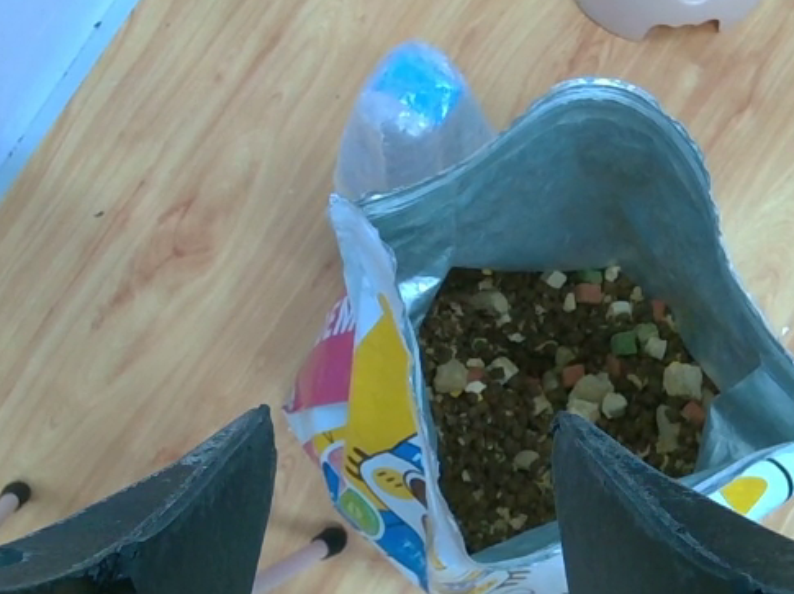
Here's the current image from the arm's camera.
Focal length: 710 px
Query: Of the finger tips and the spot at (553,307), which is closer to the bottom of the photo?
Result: the finger tips
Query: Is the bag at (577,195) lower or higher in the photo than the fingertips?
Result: higher
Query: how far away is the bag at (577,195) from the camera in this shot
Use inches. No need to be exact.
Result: 13
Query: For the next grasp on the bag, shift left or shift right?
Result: right
